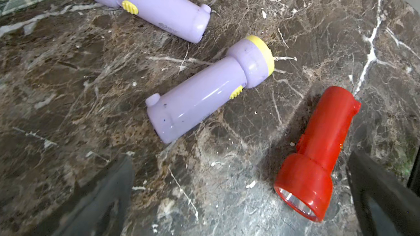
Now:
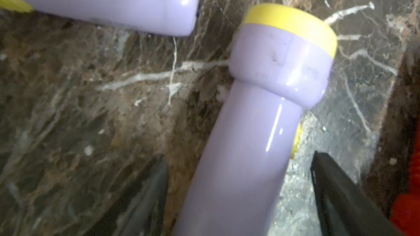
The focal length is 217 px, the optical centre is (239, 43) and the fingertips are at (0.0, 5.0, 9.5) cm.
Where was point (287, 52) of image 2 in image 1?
[251, 51]
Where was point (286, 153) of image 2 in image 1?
[230, 93]
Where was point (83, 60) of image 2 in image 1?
[144, 43]
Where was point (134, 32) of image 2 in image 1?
[170, 37]
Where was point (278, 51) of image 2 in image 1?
[247, 48]
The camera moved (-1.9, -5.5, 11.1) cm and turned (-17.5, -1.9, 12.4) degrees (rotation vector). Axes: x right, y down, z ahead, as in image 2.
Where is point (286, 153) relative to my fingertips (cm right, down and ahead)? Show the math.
Same point in image 1: (230, 93)
Lens distortion: small
Without the rotation = (230, 93) rotated by (17.5, 1.9, -12.4) degrees = (241, 26)
Parallax in y = 26 − 153 = -127 px
Pixels from centre = 26 − 43 = -17 px
Depth = (focal length × move down − pixels from centre × move ahead) ÷ parallax = (217 × (-5.5) − (-17) × 11.1) ÷ (-127) = (-1193.5 − (-188.7)) ÷ (-127) = -1004.8 ÷ (-127) = 7.9 cm
Right of the camera ≈ 1.7 cm
Down from the camera ≈ 3.8 cm
Offset = (right, down, depth) − fingertips = (1.7, 3.8, 7.9) − (0.0, 5.0, 9.5) = (1.7, -1.2, -1.6) cm
Is that point where the fingertips would close? no
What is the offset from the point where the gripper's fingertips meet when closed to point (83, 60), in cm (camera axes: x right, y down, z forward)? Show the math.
Same point in image 1: (144, 43)
Lens distortion: small
Without the rotation = (144, 43) rotated by (17.5, 1.9, -12.4) degrees = (144, -4)
Parallax in y = -4 − 60 = -64 px
Pixels from centre = -4 − 43 = -47 px
Depth = (focal length × move down − pixels from centre × move ahead) ÷ parallax = (217 × (-5.5) − (-47) × 11.1) ÷ (-64) = (-1193.5 − (-521.7)) ÷ (-64) = -671.8 ÷ (-64) = 10.5 cm
Right of the camera = (x − centre x) × depth ÷ focal length = (83 − 239) × 10.5 ÷ 217 = -7.5 cm
Down from the camera = (y − centre y) × depth ÷ focal length = (60 − 43) × 10.5 ÷ 217 = 0.8 cm
Offset = (right, down, depth) − fingertips = (-7.5, 0.8, 10.5) − (0.0, 5.0, 9.5) = (-7.5, -4.2, 1.0) cm
Is that point where the fingertips would close? no
